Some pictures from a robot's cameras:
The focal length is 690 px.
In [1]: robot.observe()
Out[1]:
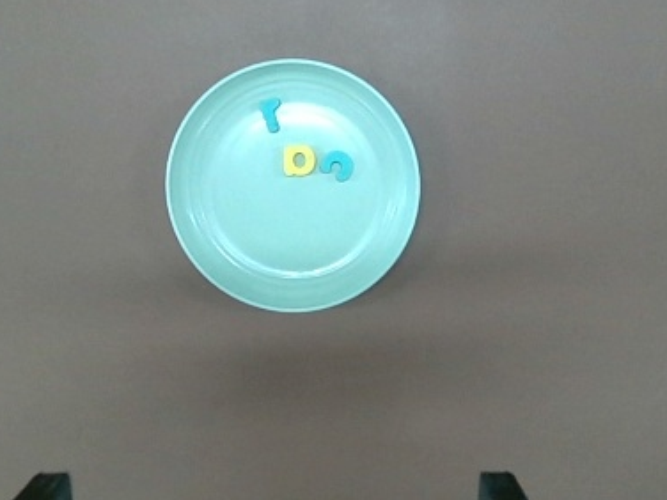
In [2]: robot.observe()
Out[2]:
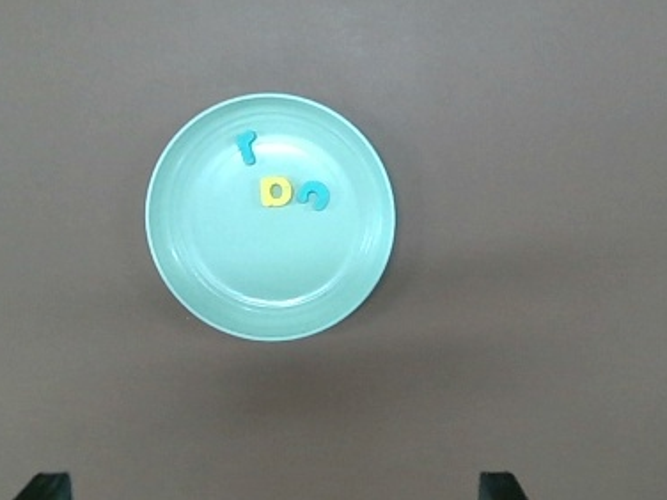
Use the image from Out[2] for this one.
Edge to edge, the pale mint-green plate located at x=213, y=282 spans 19.9 centimetres.
